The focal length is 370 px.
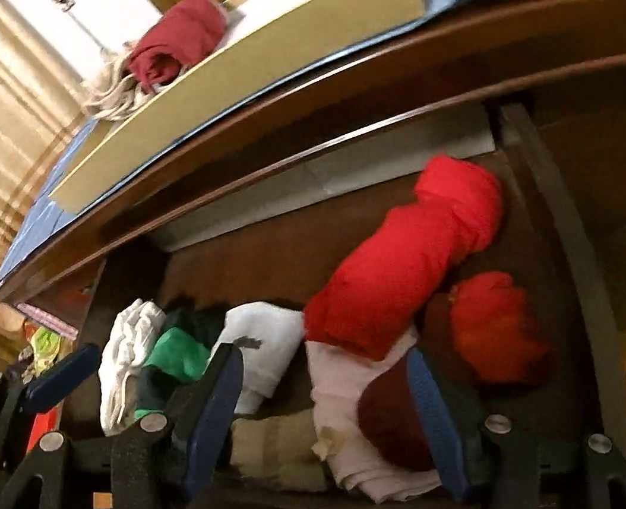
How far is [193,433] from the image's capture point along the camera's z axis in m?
0.073

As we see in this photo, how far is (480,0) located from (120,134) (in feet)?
0.693

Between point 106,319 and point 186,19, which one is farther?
point 106,319

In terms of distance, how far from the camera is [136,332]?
308 millimetres

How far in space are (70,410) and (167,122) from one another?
0.285 m

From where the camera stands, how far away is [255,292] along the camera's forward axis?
0.329 m

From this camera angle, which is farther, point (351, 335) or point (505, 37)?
point (351, 335)

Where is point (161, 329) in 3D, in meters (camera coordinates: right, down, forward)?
(-0.145, 0.071, 0.323)

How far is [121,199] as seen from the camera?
9.53 inches

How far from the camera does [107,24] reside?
1065mm

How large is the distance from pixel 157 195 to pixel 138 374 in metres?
0.158

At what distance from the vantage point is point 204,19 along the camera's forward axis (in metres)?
0.293

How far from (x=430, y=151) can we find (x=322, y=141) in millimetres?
114

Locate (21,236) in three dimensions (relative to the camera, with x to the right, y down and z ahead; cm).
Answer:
(-49.2, -3.1, 47.3)

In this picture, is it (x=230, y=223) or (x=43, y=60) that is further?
(x=43, y=60)

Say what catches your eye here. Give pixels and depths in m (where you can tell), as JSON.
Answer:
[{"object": "bright red roll", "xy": [402, 258], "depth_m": 0.207}, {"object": "shallow gold-edged tray", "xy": [260, 21]}, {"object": "dark red roll", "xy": [177, 38], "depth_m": 0.250}]

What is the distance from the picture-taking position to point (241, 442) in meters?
0.197

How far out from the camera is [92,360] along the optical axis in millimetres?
174
